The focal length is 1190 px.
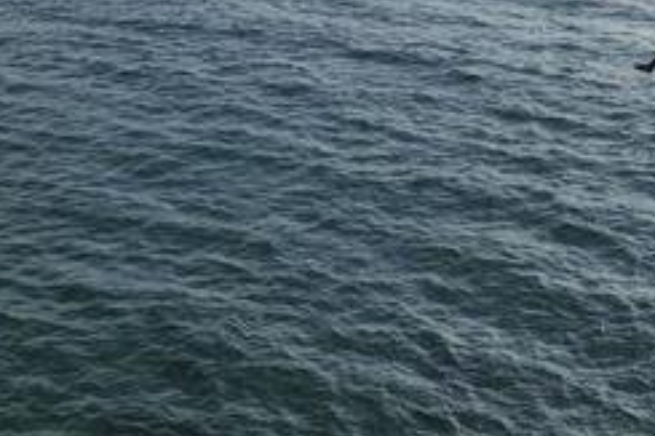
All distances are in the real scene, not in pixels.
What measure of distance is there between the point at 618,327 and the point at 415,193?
10.6m

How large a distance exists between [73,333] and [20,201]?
9272 mm

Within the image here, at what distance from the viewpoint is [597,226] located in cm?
3936

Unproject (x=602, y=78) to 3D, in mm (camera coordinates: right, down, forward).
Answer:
(12666, -6390, 54080)

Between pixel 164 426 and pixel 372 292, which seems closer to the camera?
pixel 164 426

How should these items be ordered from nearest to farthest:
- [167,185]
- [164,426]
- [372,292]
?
[164,426]
[372,292]
[167,185]

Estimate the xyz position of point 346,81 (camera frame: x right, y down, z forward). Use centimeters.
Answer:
(85, -616, 5360)

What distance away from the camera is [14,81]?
52935 millimetres

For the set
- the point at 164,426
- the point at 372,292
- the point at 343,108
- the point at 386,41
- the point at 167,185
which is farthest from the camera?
the point at 386,41

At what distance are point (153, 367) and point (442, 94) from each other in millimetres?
24208

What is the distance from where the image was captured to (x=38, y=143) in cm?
4568

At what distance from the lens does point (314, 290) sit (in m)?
35.5

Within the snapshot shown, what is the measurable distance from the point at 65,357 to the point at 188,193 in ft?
35.9

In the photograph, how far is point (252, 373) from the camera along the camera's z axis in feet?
103

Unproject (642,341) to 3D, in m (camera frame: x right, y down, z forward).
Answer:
(8.80, 3.43, 33.07)

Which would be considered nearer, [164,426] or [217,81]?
[164,426]

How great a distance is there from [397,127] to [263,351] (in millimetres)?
17780

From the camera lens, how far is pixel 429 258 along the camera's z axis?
123 ft

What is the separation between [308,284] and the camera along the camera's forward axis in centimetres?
3577

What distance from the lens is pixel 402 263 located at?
3717 cm

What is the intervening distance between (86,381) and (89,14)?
37574mm

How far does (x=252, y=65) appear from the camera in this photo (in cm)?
5545

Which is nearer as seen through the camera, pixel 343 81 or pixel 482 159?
pixel 482 159
